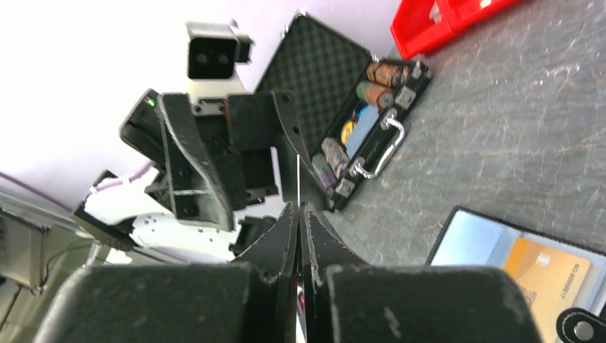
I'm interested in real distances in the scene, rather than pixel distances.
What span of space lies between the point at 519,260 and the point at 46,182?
961 mm

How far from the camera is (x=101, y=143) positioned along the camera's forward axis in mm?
753

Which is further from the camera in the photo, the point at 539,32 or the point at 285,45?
the point at 285,45

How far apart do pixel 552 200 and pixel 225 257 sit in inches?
16.99

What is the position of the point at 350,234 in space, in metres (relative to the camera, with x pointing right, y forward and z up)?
(0.077, 0.518, -0.104)

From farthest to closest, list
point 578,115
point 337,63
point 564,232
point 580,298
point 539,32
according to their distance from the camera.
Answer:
point 337,63, point 539,32, point 578,115, point 564,232, point 580,298

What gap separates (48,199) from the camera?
2.573 feet

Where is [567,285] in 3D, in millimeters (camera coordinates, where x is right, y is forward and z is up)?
(178, 210, -77)

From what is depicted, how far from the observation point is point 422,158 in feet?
1.431

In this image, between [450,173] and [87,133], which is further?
[87,133]

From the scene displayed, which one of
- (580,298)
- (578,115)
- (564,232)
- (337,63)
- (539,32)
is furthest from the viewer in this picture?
(337,63)

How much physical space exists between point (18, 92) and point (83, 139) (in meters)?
0.153

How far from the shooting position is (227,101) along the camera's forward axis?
0.877ft

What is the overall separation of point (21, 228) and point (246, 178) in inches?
31.12

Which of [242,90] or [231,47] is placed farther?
[242,90]

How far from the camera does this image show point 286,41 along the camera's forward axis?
0.718m

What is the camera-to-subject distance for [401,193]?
1.455ft

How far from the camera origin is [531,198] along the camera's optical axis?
269 mm

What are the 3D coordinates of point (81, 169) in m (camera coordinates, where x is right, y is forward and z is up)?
(-0.545, 0.769, 0.004)

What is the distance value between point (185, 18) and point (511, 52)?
2.103 ft

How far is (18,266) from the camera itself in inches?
30.88

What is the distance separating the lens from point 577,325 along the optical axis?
0.562 feet

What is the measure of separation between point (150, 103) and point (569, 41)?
16.33 inches
